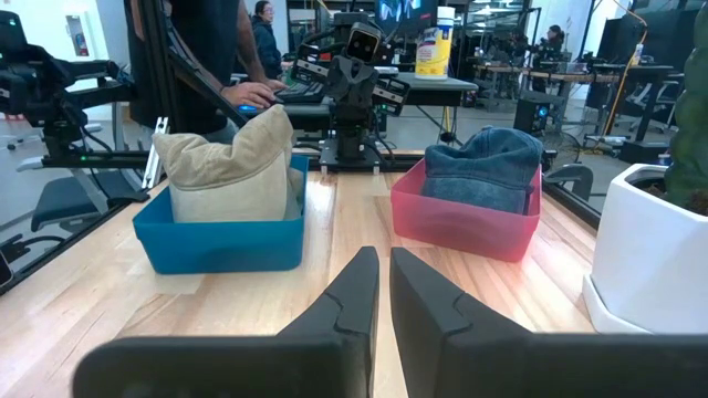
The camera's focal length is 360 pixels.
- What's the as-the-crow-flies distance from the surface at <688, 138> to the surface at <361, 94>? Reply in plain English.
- roughly 15.3 inches
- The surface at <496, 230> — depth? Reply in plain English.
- Approximately 16.8 inches.
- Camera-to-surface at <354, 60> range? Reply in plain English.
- It's about 22.3 inches away.
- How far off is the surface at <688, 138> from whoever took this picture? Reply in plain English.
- 11.0 inches, roughly.
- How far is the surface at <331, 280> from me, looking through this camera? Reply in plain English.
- Roughly 15.8 inches.
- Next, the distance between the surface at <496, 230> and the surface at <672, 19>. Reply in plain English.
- The distance is about 178.6 inches.
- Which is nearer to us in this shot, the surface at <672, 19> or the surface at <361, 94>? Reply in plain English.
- The surface at <361, 94> is in front.
